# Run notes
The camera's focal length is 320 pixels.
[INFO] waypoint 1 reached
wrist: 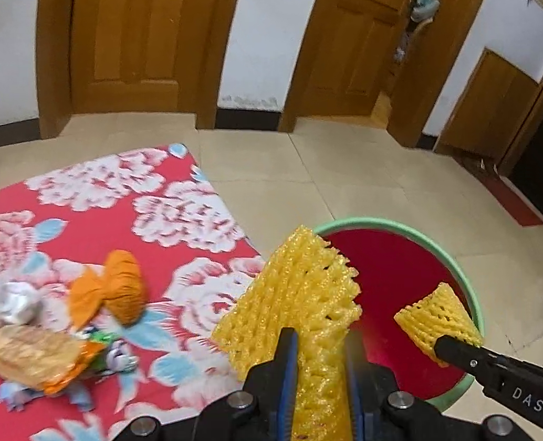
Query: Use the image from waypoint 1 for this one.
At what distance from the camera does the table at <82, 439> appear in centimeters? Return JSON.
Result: {"result_cm": 14.3}
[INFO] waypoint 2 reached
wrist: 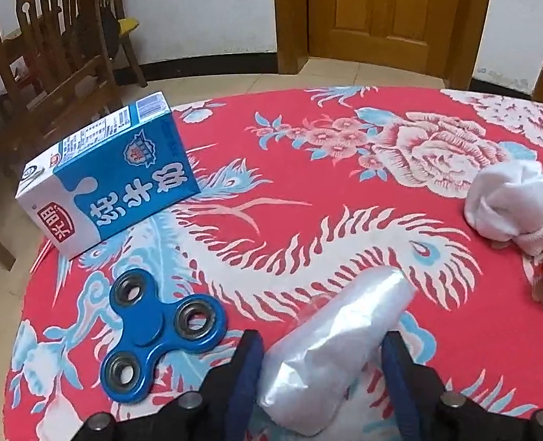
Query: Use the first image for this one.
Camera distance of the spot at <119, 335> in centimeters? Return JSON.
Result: {"result_cm": 20.6}
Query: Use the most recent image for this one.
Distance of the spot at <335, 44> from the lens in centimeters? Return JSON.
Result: {"result_cm": 164.0}
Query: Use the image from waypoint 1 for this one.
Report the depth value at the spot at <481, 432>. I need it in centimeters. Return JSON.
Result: {"result_cm": 5.3}
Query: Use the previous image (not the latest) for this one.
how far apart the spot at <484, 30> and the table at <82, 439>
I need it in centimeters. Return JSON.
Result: {"result_cm": 236.7}
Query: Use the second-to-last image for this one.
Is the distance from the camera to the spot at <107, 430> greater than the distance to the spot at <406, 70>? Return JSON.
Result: {"result": false}
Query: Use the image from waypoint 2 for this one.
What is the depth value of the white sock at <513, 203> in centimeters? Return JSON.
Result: {"result_cm": 12.7}
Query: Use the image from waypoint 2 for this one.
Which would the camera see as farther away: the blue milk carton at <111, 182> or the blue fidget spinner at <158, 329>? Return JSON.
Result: {"result": "blue milk carton"}
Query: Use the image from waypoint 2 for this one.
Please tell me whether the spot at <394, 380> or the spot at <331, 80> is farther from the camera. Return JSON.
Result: {"result": "spot at <331, 80>"}
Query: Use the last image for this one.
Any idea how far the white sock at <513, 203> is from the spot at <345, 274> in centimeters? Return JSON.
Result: {"result_cm": 9.5}
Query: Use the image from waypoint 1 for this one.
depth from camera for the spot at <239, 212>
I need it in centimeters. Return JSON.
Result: {"result_cm": 120.3}
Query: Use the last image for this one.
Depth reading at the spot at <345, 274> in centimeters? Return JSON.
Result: {"result_cm": 15.7}
